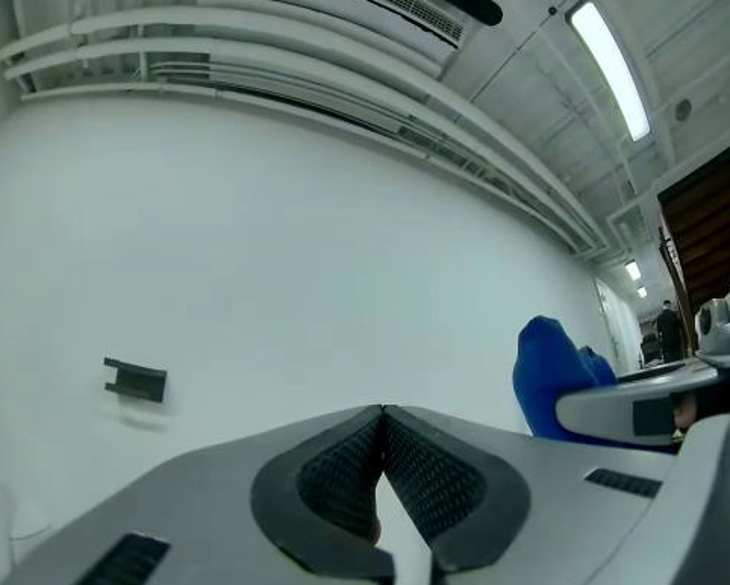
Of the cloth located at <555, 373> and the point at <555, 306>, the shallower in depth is the cloth located at <555, 373>.
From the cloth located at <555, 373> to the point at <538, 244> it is 262.6 cm.
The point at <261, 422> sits 66.1 cm from the camera.
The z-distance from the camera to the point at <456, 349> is 108.8 cm.
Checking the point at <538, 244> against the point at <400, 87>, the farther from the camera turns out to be the point at <538, 244>.
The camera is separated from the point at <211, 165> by 92.8 cm.
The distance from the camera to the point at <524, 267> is 170.7 cm.
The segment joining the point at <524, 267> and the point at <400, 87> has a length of 169.1 cm.
